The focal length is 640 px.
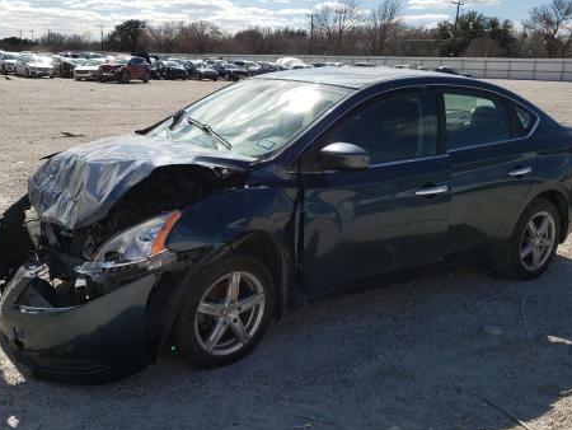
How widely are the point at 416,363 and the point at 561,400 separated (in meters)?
0.81

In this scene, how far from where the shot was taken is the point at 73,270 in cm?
338

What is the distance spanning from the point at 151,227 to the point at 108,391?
0.94 m

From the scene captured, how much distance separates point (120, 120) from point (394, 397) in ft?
47.8

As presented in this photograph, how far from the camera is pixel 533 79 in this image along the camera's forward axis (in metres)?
60.6

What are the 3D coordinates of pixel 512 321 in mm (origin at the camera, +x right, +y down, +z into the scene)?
(1626, 763, 4680)

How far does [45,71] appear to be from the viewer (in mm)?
42367

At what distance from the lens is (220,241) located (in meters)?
3.43

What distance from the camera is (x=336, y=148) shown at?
376 centimetres

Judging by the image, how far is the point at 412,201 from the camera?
4.34 m

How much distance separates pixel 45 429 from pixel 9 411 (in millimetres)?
273

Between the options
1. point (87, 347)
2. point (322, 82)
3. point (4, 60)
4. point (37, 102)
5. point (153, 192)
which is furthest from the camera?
point (4, 60)

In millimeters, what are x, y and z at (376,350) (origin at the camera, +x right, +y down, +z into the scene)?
(575, 859, 4088)

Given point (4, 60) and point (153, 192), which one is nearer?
point (153, 192)

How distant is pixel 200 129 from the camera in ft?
14.8

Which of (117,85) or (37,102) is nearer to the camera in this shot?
(37,102)

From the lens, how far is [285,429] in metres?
3.19

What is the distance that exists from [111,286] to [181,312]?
43 cm

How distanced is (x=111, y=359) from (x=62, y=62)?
43966 millimetres

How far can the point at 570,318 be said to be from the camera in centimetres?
476

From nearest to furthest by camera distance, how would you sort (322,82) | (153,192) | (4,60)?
(153,192) < (322,82) < (4,60)

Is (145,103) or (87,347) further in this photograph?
(145,103)

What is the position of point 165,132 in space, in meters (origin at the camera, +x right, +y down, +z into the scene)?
(-0.90, -0.61, 4.75)
